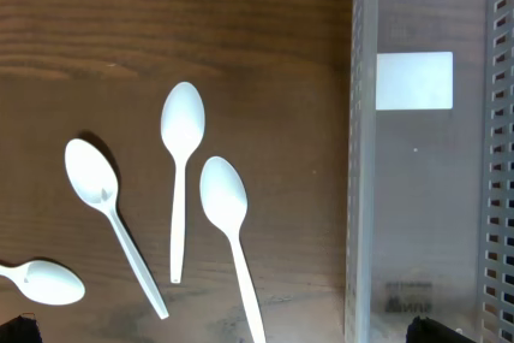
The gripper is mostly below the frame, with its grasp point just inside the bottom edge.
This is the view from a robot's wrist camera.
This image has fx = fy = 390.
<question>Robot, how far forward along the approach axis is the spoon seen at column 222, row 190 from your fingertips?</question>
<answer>roughly 23 centimetres</answer>
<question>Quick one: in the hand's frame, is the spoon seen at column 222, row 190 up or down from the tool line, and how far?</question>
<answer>down 6 centimetres</answer>
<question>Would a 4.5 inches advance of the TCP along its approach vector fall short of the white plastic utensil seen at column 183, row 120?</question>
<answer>yes</answer>
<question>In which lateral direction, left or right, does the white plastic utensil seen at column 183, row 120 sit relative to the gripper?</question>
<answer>left</answer>
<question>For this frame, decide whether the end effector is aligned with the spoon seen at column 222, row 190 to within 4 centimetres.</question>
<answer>no</answer>
